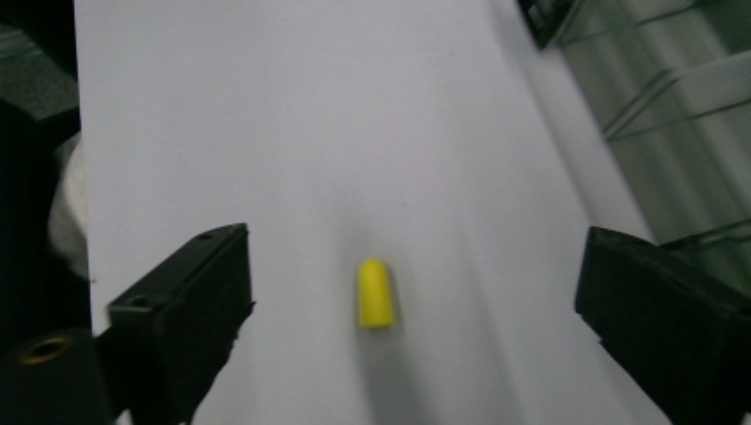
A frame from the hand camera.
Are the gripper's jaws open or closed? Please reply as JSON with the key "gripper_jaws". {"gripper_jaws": "open"}
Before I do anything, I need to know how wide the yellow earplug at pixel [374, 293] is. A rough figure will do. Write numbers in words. One centimetre
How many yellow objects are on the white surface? Just one
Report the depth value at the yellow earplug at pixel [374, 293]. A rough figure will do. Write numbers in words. Fourteen centimetres
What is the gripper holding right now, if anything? Nothing
